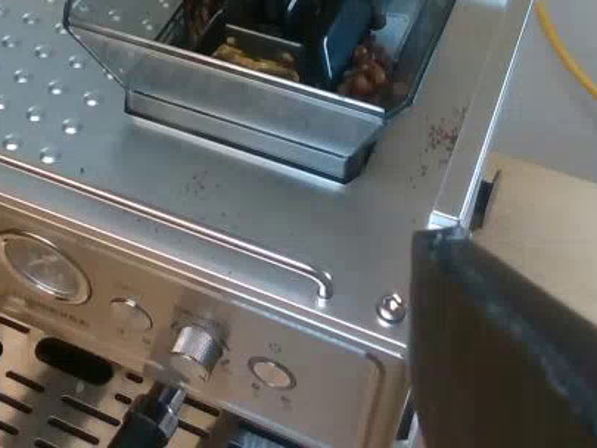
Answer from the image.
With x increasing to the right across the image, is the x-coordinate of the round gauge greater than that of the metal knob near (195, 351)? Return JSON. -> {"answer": "no"}
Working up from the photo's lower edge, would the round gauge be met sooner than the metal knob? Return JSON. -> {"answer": "no"}
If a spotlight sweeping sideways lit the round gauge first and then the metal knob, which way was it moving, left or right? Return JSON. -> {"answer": "right"}
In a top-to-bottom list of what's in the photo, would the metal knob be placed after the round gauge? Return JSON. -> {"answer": "yes"}
